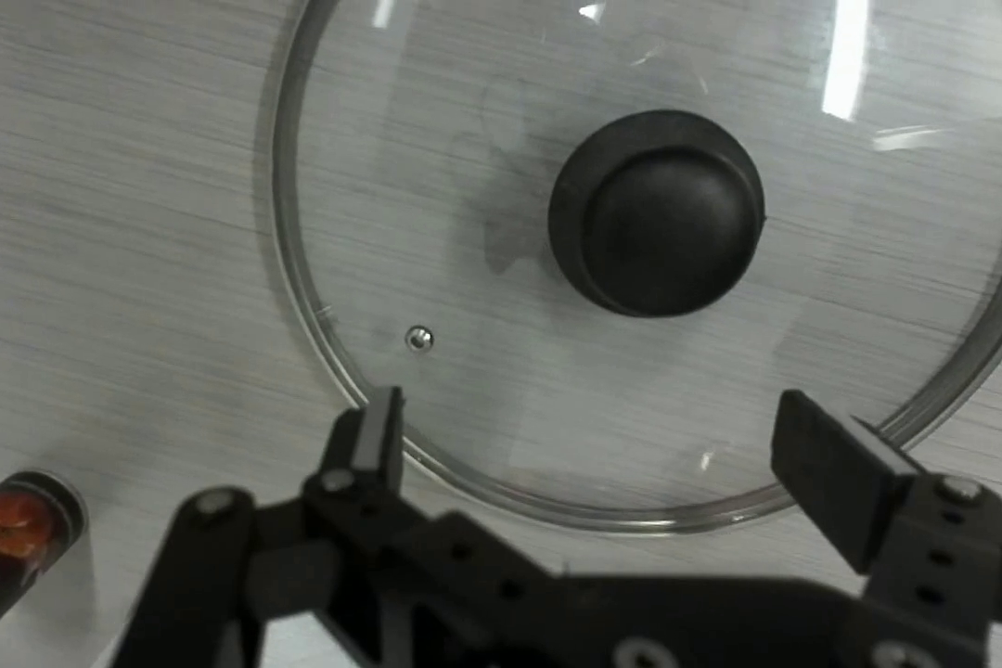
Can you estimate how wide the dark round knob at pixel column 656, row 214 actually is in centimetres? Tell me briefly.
Roughly 5.7 centimetres.
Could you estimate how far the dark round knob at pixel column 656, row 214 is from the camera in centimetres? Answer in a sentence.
It's about 17.7 centimetres away.
